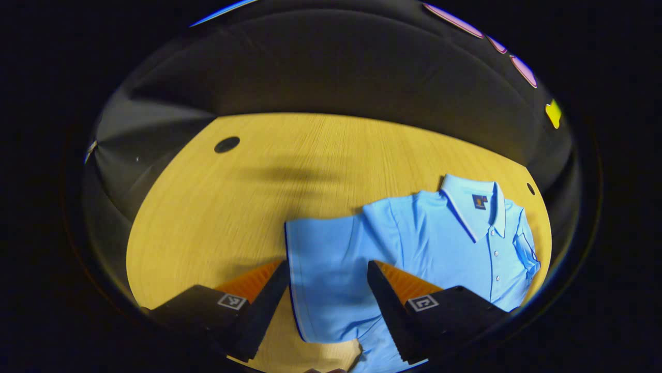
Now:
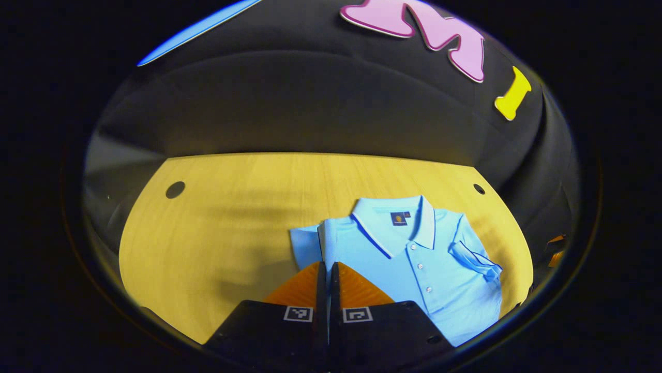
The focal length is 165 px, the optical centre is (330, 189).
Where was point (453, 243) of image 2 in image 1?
[516, 235]
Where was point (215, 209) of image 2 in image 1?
[275, 169]
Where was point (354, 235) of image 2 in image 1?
[443, 213]
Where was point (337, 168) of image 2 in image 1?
[416, 141]
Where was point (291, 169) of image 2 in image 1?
[369, 134]
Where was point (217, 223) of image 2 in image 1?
[279, 185]
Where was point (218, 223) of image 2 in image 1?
[280, 185]
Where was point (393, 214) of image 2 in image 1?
[474, 196]
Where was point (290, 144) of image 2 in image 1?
[367, 109]
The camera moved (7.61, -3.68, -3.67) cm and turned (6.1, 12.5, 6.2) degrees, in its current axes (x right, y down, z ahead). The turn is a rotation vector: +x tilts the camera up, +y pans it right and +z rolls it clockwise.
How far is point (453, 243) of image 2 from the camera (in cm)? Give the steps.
In image 1: (516, 235)
Lens distortion: too large to triangulate
Depth by eye ≈ 22.6 cm
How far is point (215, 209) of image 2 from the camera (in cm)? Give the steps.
In image 1: (275, 169)
Lens distortion: too large to triangulate
Depth by eye ≈ 23.3 cm
